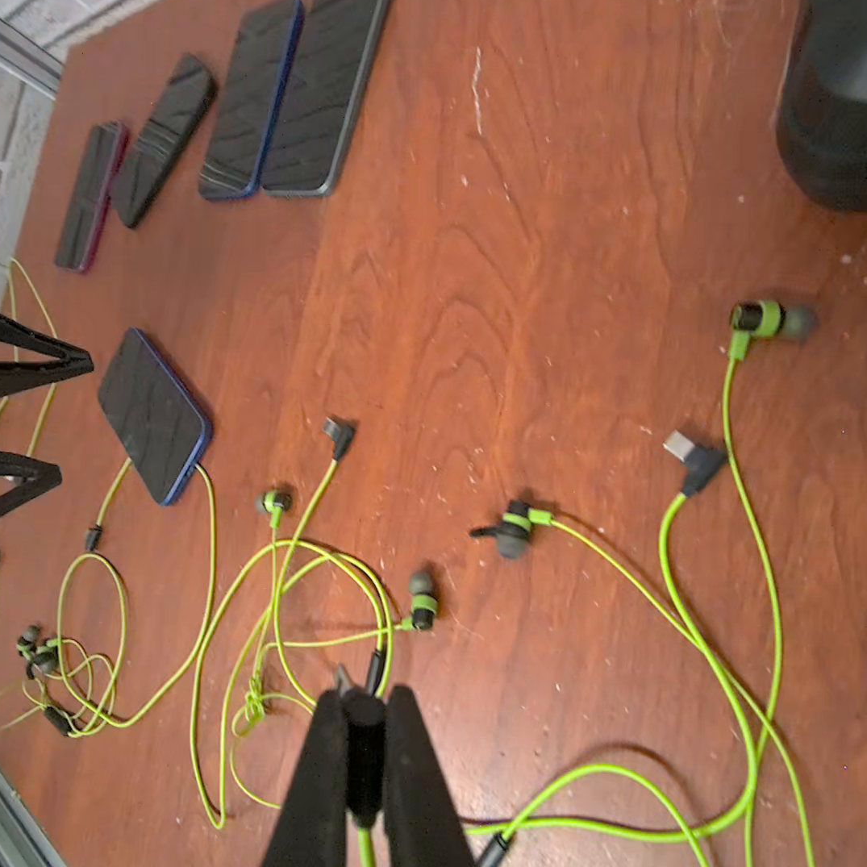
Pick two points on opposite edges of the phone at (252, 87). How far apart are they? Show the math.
True span ≈ 15.0 cm
Opposite edges: (223, 199), (276, 1)
Span in the image = √((276 - 223)² + (199 - 1)²) = 205 px
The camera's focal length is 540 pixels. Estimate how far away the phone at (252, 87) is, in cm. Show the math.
Distance = focal length · true span / span in the image = 540 · 15.0 / 205 = 39.5 cm
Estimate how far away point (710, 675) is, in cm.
19.3
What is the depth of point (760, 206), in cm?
21.0
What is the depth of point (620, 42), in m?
0.256
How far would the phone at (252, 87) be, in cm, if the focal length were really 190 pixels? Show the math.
Distance = focal length · true span / span in the image = 190 · 15.0 / 205 = 13.9 cm
